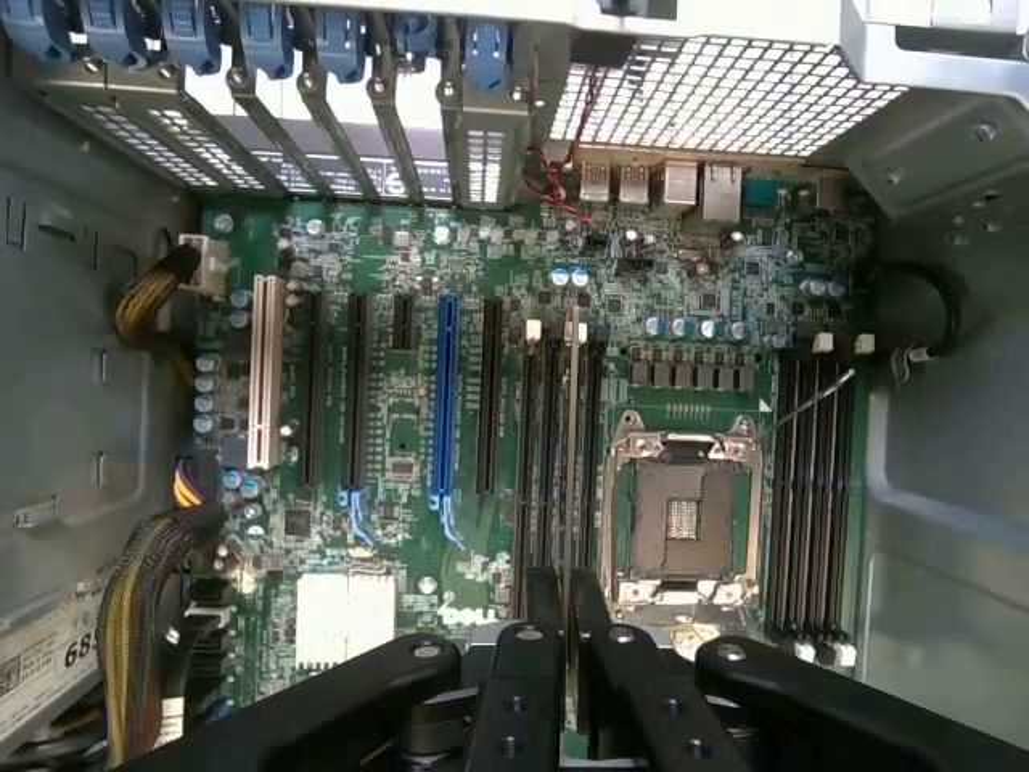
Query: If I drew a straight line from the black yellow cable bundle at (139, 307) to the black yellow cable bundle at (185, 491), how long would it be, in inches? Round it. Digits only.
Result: 3
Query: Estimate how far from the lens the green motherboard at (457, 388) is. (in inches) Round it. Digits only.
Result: 12
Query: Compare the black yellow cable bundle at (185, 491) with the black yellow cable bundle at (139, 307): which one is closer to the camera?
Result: black yellow cable bundle at (139, 307)
